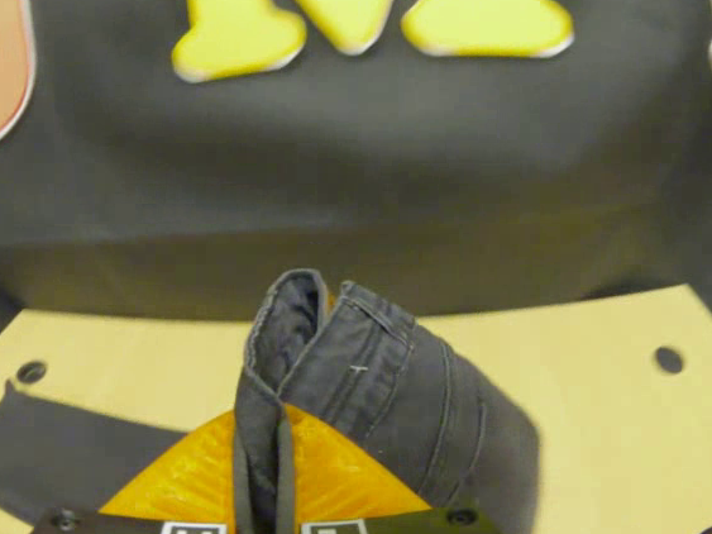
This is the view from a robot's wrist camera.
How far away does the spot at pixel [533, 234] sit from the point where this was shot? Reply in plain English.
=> Close to 18.4 inches.
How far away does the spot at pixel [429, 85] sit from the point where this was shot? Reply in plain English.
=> Close to 13.4 inches.
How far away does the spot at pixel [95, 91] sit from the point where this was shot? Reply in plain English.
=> Close to 13.3 inches.
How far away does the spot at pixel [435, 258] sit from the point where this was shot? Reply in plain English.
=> Close to 19.3 inches.
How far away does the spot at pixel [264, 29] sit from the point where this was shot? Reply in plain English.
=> Close to 12.2 inches.
